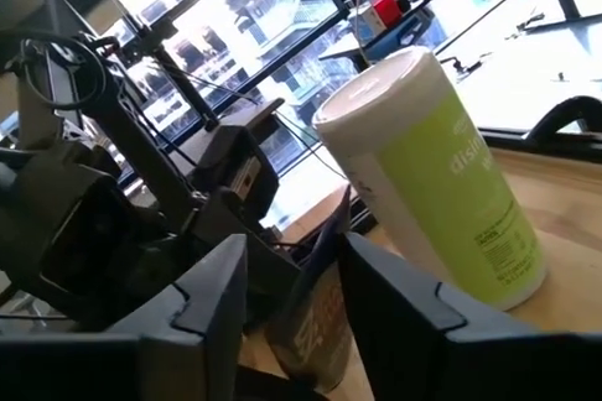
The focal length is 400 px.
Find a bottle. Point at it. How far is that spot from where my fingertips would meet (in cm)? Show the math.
Where the fingertips would meet: at (299, 245), depth ≈ 10.9 cm
Bottle: at (399, 135), depth ≈ 27.4 cm
Forward = object depth − fingertip depth = 27.4 − 10.9 = 16.5 cm
Right of the fingertips ≈ 8.5 cm
Down from the fingertips ≈ -4.7 cm
Distance = √(forward² + right² + down²) = √(16.5² + 8.5² + (-4.7)²) = 19.1 cm
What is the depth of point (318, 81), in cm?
354.4
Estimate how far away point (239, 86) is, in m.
3.502
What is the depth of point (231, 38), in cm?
342.6
